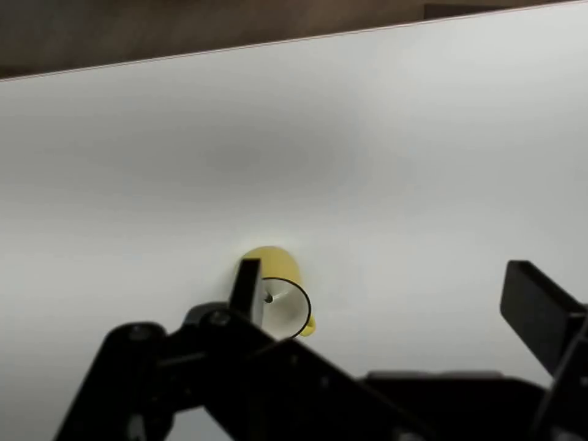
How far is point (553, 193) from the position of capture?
0.60 meters

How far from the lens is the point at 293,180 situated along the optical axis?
1.819 feet

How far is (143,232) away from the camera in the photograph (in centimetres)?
56.2

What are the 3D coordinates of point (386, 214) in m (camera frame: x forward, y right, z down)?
(0.590, 0.122, -0.008)

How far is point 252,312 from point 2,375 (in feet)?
2.20

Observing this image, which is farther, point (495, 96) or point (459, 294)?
point (459, 294)

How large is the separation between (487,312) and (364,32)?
45.7 centimetres

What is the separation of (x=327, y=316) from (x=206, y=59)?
385 millimetres

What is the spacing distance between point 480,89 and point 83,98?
1.471 ft

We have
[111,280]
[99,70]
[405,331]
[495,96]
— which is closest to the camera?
[99,70]

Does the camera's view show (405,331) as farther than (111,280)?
Yes

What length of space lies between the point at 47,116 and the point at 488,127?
20.05 inches

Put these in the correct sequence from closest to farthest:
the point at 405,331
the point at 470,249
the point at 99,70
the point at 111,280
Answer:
the point at 99,70
the point at 111,280
the point at 470,249
the point at 405,331

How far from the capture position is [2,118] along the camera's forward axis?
0.48m

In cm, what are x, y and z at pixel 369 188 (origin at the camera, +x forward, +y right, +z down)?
(57.1, 9.7, -4.1)

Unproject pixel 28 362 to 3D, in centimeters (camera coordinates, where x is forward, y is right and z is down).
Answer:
(63.0, -36.8, 19.8)

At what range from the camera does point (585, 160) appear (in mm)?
588

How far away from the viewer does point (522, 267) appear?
148mm

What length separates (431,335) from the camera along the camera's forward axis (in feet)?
2.28

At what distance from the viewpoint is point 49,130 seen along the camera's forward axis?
496 millimetres

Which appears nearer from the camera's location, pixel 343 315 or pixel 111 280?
pixel 111 280

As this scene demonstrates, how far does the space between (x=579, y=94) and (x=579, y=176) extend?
0.12 m

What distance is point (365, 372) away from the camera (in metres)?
0.71
